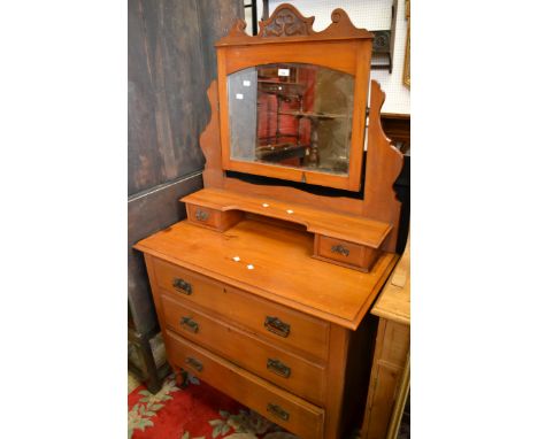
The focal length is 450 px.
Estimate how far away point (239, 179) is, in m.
2.09
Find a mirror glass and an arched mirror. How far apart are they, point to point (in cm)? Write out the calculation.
Mirror glass: pixel (291, 116), depth ≈ 183.3 cm
Arched mirror: pixel (296, 99), depth ≈ 179.7 cm
Gap across the image ≈ 6.2 cm
Depth gap = 183.3 - 179.7 = 3.6 cm
Total distance = sqrt(gap across the image^2 + depth gap^2) = sqrt(6.2^2 + 3.6^2) = 7.2 cm
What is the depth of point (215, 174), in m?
2.12
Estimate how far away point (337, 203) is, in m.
1.83
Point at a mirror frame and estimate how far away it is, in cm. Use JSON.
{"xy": [307, 51], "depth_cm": 167.6}
